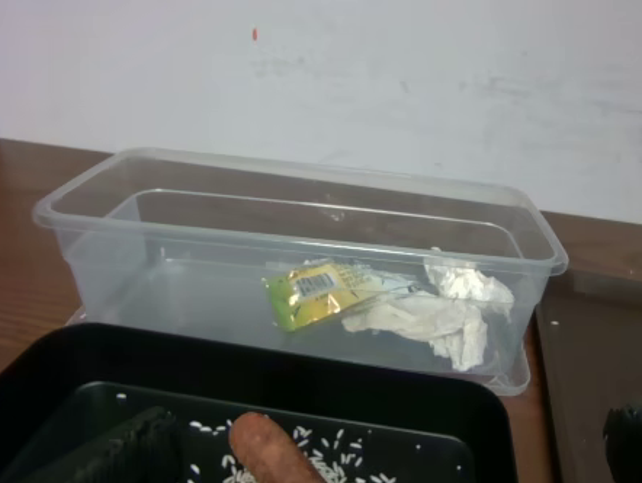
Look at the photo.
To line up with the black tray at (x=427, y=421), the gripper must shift right.
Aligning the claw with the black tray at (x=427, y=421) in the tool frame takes 2.3 centimeters to the right and 14.2 centimeters down.
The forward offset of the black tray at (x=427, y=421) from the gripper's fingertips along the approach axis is 14.6 centimeters.
